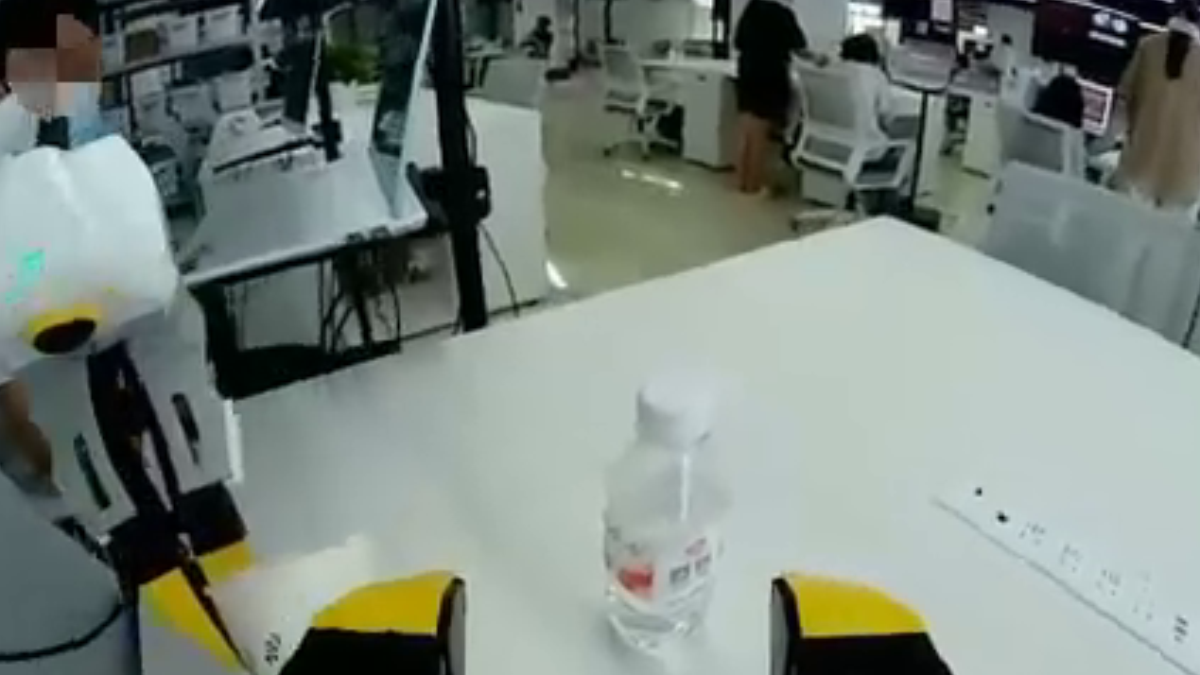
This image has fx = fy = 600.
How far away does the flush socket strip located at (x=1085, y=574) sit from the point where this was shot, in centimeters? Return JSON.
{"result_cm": 31.3}

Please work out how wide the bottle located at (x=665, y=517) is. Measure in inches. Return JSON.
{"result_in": 2.2}

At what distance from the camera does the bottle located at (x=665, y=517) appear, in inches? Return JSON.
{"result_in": 10.1}

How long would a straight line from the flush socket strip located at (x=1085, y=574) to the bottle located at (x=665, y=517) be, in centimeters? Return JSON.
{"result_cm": 36.1}

